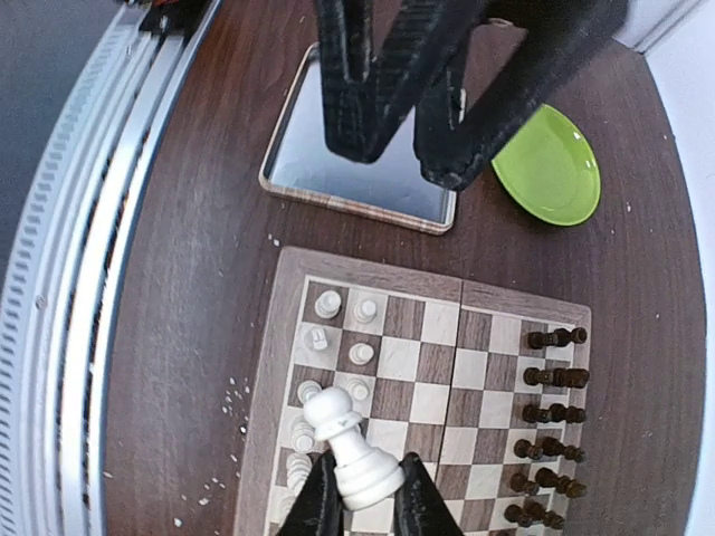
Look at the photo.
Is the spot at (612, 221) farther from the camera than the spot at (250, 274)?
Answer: Yes
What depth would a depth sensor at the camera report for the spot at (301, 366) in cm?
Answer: I'd estimate 25.8 centimeters.
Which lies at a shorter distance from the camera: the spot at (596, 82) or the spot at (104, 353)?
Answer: Closer: the spot at (104, 353)
